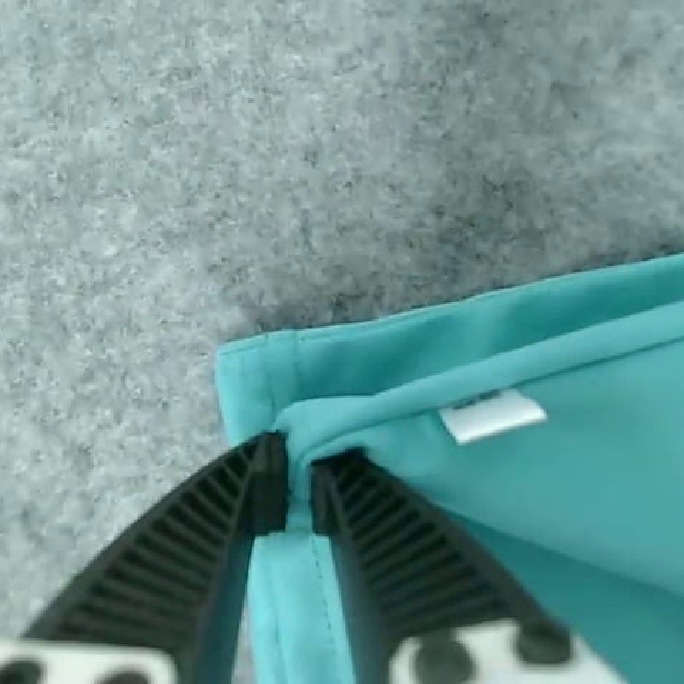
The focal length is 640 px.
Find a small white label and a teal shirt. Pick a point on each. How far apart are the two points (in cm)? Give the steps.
Small white label: at (492, 416), depth ≈ 12.0 cm
Teal shirt: at (562, 470), depth ≈ 12.7 cm
Difference in the image plane ≈ 1.9 cm
Depth difference = 12.7 - 12.0 = 0.7 cm
Straight-line distance = √(difference in the image plane² + depth difference²) = √(1.9² + 0.7²) = 2.0 cm
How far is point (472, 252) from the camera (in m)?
0.14
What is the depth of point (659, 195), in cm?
13.6
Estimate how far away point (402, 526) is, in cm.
10.3
